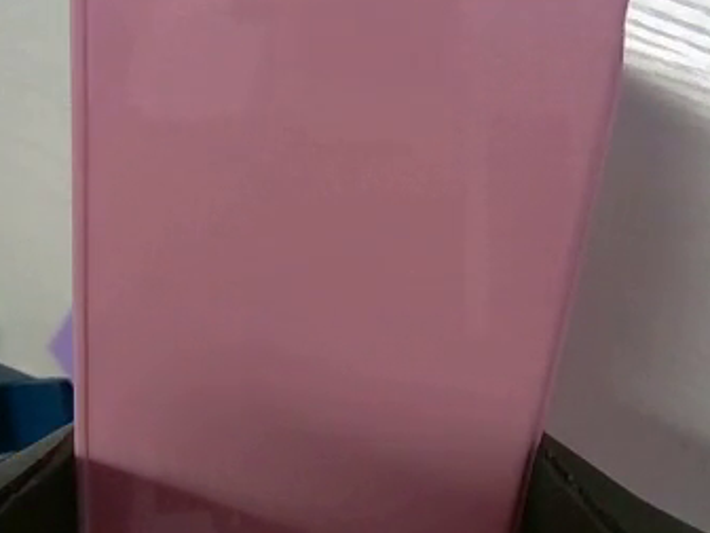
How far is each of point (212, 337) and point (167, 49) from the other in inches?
1.54

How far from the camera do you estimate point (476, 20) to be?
0.109 meters

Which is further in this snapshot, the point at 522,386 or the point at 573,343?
the point at 573,343

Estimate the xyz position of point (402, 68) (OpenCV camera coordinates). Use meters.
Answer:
(0.006, -0.025, 0.110)

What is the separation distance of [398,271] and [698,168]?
10.9 cm

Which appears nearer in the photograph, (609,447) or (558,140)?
(558,140)

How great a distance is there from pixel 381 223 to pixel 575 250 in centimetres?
2.8

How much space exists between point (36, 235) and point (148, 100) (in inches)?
8.78

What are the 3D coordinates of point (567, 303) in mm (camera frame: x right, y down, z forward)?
(31, 6, 122)

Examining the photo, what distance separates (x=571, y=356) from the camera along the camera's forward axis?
8.28 inches

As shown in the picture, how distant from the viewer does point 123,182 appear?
11.2cm

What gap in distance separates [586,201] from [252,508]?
0.068 metres

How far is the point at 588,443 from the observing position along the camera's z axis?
8.28 inches

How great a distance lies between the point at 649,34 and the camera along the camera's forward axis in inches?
7.87

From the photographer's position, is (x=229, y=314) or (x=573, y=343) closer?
(x=229, y=314)

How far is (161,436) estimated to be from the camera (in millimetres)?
123

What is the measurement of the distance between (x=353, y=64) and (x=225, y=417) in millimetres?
54

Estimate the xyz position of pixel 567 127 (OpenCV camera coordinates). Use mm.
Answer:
(28, -18, 113)

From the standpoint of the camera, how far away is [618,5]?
10.9 cm

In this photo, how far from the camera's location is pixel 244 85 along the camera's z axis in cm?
10.9

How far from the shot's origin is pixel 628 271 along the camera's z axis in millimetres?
203
